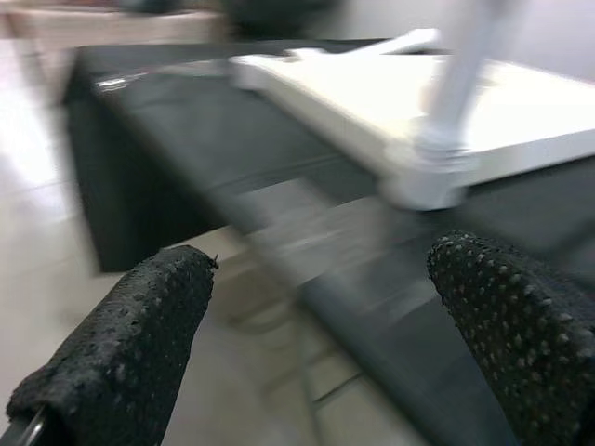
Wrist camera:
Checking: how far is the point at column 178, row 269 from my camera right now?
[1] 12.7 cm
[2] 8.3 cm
2
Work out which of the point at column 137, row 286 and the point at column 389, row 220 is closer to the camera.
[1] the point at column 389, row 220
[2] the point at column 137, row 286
2
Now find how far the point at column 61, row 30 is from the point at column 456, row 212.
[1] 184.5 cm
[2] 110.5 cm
2
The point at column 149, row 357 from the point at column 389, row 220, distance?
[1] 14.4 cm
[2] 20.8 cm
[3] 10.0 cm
2
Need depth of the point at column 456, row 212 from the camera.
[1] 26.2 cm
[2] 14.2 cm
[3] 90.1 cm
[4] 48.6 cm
1
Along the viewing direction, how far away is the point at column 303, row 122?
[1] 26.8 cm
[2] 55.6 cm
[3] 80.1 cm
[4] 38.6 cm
4
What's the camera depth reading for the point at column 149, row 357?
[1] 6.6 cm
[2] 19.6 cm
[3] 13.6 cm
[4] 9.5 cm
1
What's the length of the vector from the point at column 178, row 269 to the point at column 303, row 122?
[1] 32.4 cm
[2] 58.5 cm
1
